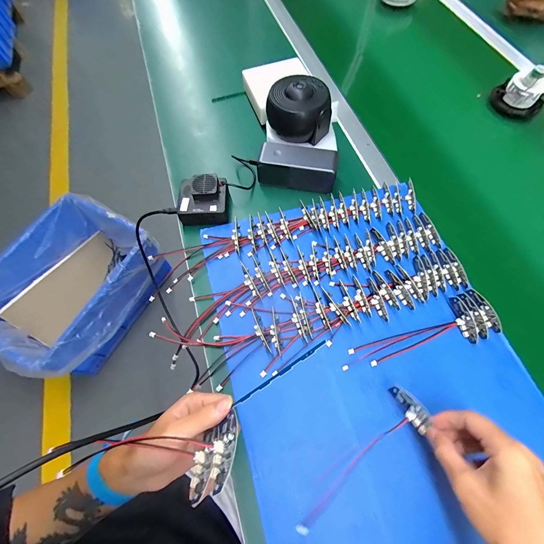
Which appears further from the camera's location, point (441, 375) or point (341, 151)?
point (341, 151)

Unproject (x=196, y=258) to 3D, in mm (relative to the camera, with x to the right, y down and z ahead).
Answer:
(-118, -22, 431)

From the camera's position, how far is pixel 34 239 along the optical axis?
39.95 inches

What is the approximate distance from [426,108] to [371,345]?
3.068ft

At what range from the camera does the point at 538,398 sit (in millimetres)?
334

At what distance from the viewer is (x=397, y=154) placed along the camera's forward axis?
3.479 feet

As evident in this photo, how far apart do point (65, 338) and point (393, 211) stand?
95.3 cm

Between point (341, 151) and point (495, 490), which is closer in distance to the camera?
point (495, 490)

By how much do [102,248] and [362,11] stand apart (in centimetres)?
154.1

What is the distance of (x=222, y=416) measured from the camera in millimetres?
252

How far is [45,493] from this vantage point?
29.1cm

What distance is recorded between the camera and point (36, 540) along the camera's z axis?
0.269 metres

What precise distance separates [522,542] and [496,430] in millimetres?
73

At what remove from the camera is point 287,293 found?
1.305ft

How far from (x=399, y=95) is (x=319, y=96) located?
0.708 metres

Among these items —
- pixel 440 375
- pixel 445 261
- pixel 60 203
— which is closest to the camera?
pixel 440 375

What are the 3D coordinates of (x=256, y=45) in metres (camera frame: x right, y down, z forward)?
(-0.056, -0.826, 1.002)

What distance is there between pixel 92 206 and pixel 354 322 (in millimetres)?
1072

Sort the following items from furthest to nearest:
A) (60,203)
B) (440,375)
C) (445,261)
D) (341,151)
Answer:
(60,203) > (341,151) > (445,261) > (440,375)

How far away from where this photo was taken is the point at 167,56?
848 mm

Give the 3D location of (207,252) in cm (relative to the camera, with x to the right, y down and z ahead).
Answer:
(-10.1, -3.0, 42.9)

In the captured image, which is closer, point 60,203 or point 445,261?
point 445,261

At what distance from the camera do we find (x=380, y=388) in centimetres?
34.2
